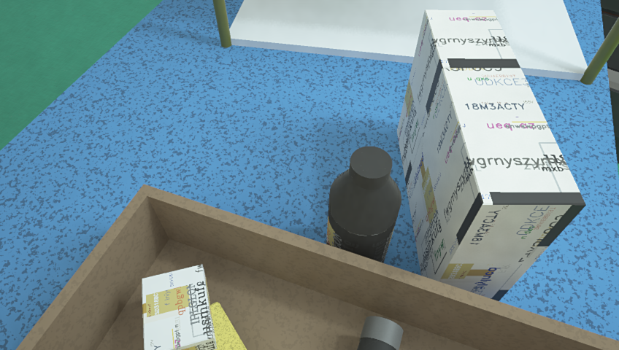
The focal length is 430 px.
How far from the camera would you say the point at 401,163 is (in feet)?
1.562

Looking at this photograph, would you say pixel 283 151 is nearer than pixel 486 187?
No

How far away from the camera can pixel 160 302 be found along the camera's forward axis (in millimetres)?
321

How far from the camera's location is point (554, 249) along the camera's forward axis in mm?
410

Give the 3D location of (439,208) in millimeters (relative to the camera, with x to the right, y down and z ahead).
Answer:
(103, 26, 338)

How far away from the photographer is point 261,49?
606 millimetres

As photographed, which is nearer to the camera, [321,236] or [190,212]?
[190,212]

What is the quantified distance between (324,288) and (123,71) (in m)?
0.413

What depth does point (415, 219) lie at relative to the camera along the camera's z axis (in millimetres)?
414

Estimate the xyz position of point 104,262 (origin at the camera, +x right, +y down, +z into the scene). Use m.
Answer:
(-0.158, 0.067, 0.328)

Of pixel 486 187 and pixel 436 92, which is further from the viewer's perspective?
pixel 436 92

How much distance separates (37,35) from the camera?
185.9 cm

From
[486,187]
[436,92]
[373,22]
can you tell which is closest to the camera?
[486,187]

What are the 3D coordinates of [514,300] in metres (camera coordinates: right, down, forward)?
(0.182, 0.112, 0.378)

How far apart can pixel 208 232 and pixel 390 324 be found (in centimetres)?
16.8

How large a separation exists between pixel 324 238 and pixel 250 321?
0.106 m

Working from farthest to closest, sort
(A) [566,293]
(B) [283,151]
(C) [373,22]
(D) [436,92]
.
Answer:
(C) [373,22]
(B) [283,151]
(A) [566,293]
(D) [436,92]

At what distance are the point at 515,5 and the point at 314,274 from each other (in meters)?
0.555

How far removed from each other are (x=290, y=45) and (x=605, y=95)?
0.417 meters

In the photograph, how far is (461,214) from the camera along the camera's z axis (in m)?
0.288

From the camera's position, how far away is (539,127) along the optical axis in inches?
11.48

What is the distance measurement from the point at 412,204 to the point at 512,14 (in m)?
0.399

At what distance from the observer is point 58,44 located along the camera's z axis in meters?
1.816
